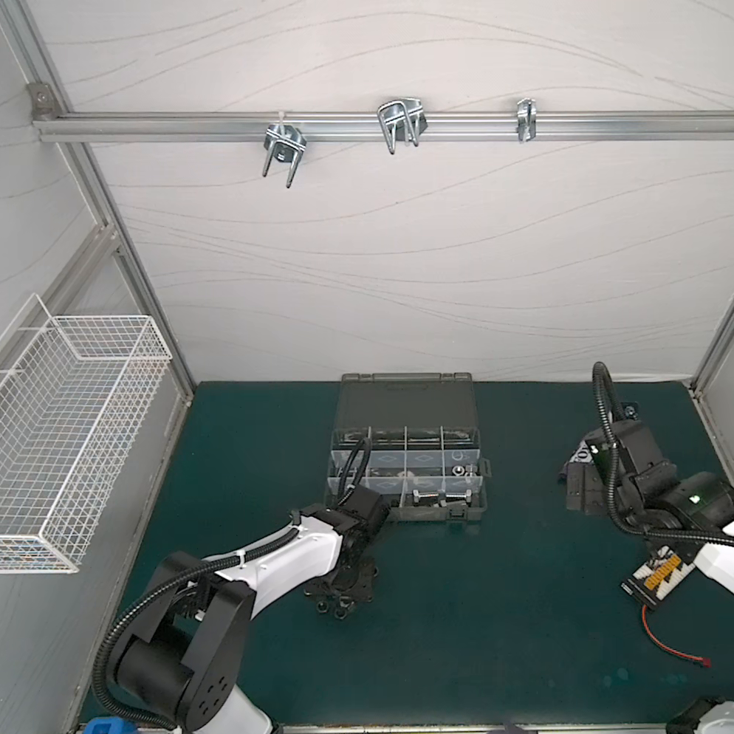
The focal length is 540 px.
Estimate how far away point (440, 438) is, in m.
1.080
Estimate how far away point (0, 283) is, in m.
0.728
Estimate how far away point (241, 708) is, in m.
0.584
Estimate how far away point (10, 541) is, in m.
0.552
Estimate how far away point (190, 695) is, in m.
0.442
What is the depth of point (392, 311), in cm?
111.5
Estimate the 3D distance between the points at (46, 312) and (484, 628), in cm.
81.8
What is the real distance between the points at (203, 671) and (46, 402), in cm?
53.3
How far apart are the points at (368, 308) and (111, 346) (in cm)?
48.4
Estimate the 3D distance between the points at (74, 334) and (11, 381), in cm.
12.6
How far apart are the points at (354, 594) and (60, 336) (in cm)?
57.9
